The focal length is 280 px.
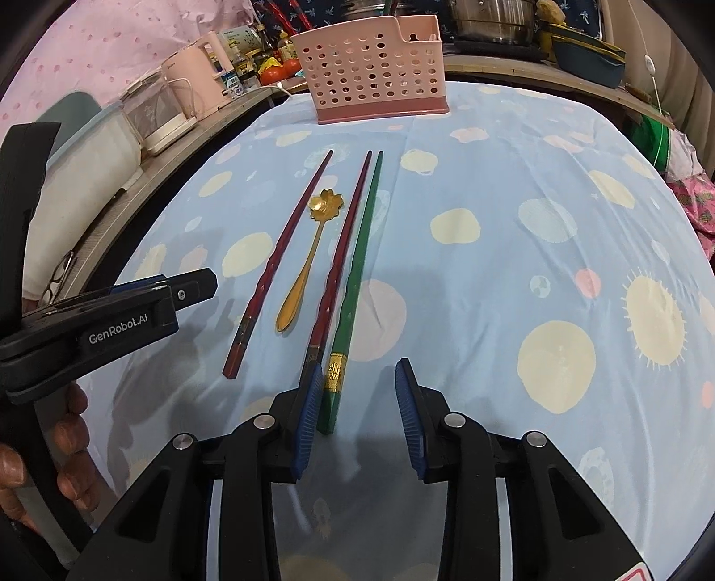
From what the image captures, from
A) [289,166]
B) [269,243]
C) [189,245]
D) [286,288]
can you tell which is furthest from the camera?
[289,166]

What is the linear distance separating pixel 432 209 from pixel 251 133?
0.378m

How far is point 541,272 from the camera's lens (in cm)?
13.6

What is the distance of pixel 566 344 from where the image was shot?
0.111 meters

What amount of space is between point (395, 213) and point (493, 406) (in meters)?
0.140

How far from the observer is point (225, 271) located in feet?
0.652

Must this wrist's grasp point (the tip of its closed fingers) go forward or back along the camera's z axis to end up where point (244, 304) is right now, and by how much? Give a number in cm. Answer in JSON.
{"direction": "forward", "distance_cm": 4.5}

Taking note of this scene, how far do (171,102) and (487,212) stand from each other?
2.575 feet

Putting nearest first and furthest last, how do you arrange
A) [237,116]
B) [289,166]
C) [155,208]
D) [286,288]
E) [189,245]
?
[286,288] → [189,245] → [289,166] → [155,208] → [237,116]

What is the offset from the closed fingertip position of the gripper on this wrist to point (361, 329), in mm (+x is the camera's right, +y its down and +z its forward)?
(0, -21, 16)

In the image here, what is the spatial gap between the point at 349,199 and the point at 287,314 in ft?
0.351

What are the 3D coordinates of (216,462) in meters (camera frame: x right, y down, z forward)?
(-0.041, 0.047, 0.063)

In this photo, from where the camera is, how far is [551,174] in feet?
0.590

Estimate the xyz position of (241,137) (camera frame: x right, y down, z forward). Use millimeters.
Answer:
(-206, -284, 390)

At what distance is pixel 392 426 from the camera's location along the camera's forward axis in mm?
115

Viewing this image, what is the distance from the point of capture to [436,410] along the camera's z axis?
84 mm

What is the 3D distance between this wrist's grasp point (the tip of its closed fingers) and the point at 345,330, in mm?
27

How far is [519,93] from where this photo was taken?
1.031 feet

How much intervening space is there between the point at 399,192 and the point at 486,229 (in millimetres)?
73

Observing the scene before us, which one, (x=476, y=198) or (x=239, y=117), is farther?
(x=239, y=117)

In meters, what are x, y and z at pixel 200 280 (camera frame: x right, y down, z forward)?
(-0.093, -0.012, 0.142)

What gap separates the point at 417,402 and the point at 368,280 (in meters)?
0.088

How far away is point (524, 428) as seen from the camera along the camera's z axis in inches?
3.85

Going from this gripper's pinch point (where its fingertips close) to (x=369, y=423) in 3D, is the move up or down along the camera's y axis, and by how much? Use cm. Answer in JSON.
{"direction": "down", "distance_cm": 1.9}

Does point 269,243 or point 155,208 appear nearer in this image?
point 269,243

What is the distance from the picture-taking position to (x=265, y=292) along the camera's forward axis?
174 mm

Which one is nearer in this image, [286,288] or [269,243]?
[286,288]
